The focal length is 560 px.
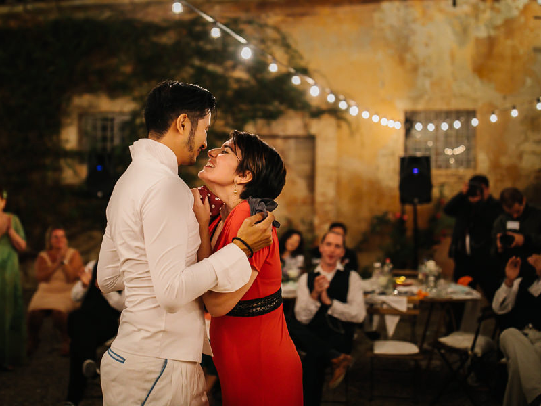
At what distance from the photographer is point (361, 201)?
28.9 ft

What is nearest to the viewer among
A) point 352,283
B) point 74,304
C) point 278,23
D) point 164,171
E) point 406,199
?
point 164,171

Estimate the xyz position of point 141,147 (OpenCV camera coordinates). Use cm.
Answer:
(-40, -17, 174)

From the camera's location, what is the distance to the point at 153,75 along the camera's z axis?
923 cm

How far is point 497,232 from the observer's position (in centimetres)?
586

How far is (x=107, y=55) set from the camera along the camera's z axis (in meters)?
9.32

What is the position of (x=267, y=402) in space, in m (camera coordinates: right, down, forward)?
(-0.01, 0.68, 1.91)

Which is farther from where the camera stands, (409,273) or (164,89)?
(409,273)

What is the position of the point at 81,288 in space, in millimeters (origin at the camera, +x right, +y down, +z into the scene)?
(-1654, 749, 4941)

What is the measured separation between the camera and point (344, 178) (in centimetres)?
882

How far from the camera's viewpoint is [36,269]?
18.7ft

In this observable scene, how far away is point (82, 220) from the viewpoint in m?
9.20

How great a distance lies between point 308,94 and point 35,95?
4.47 metres

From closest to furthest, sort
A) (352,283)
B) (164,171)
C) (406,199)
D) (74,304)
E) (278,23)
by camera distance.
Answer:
(164,171)
(352,283)
(74,304)
(406,199)
(278,23)

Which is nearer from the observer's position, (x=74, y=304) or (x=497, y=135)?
(x=74, y=304)

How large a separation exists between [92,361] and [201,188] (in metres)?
2.43

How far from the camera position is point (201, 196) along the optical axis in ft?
6.44

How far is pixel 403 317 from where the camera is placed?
7273 mm

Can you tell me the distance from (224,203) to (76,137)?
25.9 ft

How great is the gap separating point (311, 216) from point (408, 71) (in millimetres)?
2704

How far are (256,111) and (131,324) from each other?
7.56 m

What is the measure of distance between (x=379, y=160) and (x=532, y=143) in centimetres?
227
